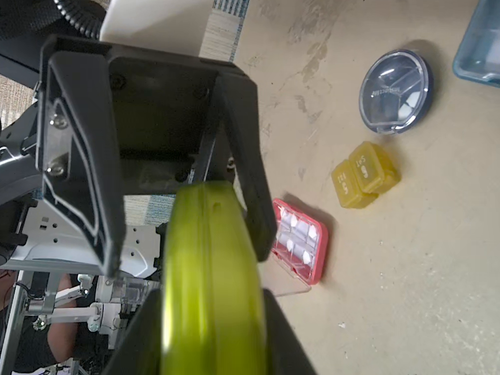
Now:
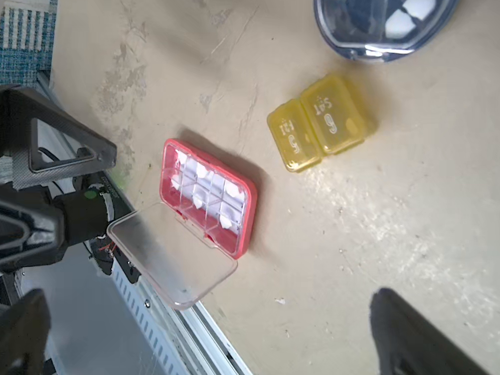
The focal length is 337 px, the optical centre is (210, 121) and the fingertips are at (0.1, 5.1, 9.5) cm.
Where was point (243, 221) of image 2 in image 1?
[316, 255]
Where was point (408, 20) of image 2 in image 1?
[409, 109]
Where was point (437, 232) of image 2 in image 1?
[438, 249]
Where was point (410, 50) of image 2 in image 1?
[408, 125]
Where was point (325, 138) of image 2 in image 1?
[362, 182]
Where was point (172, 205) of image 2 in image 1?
[274, 249]
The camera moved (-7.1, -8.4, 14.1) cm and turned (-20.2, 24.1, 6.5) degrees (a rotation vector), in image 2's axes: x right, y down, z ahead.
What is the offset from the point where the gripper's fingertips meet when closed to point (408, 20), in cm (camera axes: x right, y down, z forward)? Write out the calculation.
In image 1: (409, 109)
Lens distortion: small
Without the rotation = (409, 109) rotated by (20.2, -24.1, -6.5) degrees = (247, -22)
Disparity in x = 247 - 408 = -161 px
Pixels from centre = 247 - 210 = 37 px
Depth = (focal length × move right - pixels from centre × move ahead) / disparity = (337 × (-7.1) - 37 × 14.1) / (-161) = (-2392.7 - 521.7) / (-161) = -2914.4 / (-161) = 18.1 cm
Right of the camera ≈ 10.6 cm
Down from the camera ≈ -5.0 cm
From the fingertips = (right, down, depth) - fingertips = (10.6, -5.0, 18.1) - (0.1, 5.1, 9.5) = (10.5, -10.1, 8.6) cm
If I closed now, would that point be between the fingertips? no
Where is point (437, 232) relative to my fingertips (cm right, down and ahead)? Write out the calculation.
In image 1: (438, 249)
Lens distortion: small
Without the rotation = (438, 249) rotated by (20.2, -24.1, -6.5) degrees = (267, 100)
Disparity in x = 267 - 437 = -170 px
Pixels from centre = 267 - 210 = 57 px
Depth = (focal length × move right - pixels from centre × move ahead) / disparity = (337 × (-7.1) - 57 × 14.1) / (-170) = (-2392.7 - 803.7) / (-170) = -3196.4 / (-170) = 18.8 cm
Right of the camera ≈ 12.7 cm
Down from the camera ≈ 5.8 cm
From the fingertips = (right, down, depth) - fingertips = (12.7, 5.8, 18.8) - (0.1, 5.1, 9.5) = (12.6, 0.7, 9.3) cm
If I closed now, would that point be between the fingertips? no
